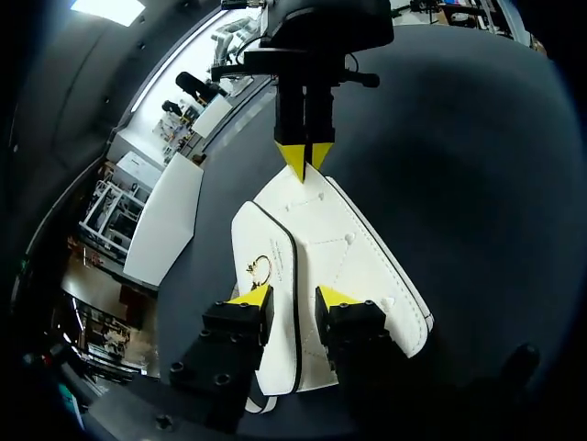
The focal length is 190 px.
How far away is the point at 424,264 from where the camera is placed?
0.13 meters

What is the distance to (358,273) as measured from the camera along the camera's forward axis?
0.11m

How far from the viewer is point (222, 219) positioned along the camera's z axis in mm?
395

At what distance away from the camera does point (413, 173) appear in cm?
16.9

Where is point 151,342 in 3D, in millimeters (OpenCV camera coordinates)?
(-2436, 2119, 2161)

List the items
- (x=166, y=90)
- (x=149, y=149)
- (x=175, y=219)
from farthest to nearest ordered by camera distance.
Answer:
(x=149, y=149) → (x=166, y=90) → (x=175, y=219)

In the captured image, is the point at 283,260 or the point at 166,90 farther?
the point at 166,90

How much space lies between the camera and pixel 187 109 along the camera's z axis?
4244 millimetres

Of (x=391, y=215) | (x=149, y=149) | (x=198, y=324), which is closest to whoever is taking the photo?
(x=391, y=215)

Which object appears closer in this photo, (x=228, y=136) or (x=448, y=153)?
(x=448, y=153)

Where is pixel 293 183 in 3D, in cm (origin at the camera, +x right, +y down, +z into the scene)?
(0.1, -3.5, 19.0)

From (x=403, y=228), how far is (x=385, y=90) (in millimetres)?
259

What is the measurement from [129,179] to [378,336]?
5.51 metres

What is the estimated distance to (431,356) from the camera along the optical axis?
8.8 cm

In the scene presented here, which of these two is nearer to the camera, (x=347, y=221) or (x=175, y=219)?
(x=347, y=221)

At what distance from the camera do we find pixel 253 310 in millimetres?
83

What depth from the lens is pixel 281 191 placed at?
0.20 metres

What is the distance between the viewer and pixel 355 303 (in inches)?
3.35

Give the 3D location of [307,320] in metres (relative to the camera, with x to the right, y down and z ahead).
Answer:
(0.010, 0.067, 0.116)

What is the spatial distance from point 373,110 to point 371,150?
9.1cm

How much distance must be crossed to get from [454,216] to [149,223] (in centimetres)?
56.8

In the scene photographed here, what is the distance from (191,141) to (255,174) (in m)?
5.49

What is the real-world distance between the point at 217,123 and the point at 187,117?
4455mm
